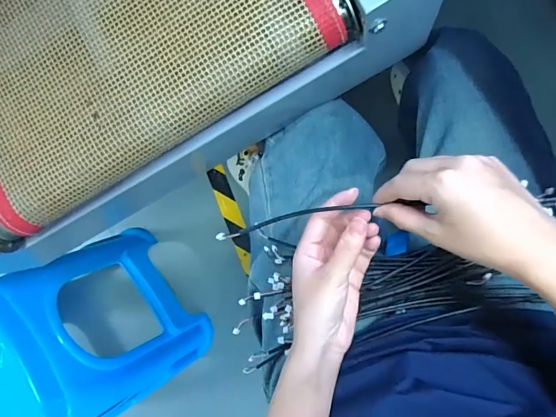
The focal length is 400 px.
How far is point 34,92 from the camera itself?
414 mm

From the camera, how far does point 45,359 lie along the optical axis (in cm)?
62.0

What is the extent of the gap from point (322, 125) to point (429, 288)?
23.4 centimetres

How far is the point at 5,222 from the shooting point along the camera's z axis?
425 mm

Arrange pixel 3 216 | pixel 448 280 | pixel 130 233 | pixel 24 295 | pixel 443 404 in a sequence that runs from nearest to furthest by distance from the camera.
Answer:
pixel 443 404 < pixel 448 280 < pixel 3 216 < pixel 24 295 < pixel 130 233

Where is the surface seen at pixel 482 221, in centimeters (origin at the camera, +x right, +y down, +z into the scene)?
(12.8, 0.8, 25.0)

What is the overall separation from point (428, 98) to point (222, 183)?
23.72 inches

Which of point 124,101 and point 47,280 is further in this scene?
point 47,280

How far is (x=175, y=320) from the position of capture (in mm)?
910

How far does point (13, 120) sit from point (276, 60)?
27.4cm

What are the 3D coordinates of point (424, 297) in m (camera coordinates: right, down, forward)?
(0.142, 0.085, 0.388)

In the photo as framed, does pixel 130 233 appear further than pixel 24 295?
Yes

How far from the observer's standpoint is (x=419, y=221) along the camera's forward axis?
28.5 cm

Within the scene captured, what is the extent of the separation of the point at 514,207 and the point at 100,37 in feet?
1.302

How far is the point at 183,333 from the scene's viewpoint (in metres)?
0.910

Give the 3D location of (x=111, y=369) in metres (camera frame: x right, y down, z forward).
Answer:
(-0.296, 0.288, 0.734)

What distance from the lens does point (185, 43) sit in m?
0.385

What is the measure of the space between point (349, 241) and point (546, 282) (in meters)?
0.128

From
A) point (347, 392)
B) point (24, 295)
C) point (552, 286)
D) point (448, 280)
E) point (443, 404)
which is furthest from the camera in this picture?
point (24, 295)

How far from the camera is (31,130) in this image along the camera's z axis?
0.415 m

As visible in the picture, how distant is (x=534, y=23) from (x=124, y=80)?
84.5 centimetres

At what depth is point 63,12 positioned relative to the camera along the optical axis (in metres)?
0.410

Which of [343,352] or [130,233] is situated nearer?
[343,352]
